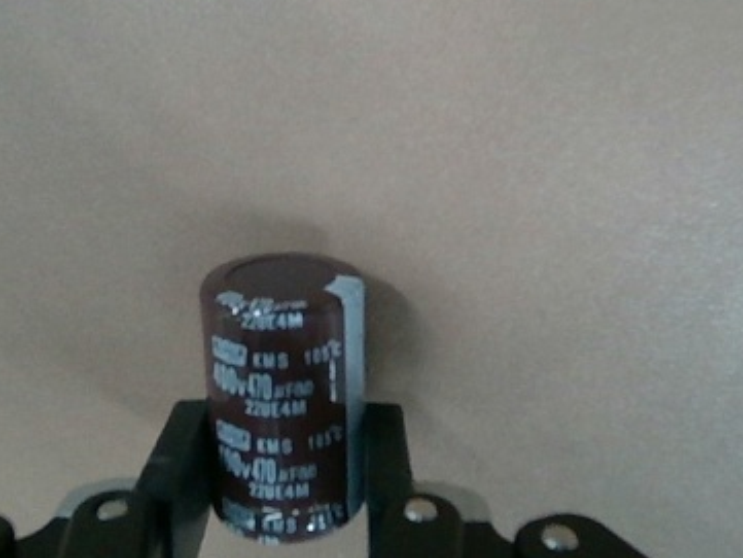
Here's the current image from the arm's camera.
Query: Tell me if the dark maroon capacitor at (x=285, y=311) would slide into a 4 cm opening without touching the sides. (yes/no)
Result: Yes.
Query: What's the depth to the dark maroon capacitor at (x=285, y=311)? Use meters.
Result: Depth: 0.135 m.
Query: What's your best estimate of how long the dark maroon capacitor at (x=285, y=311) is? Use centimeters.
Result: 5.2 cm end to end.
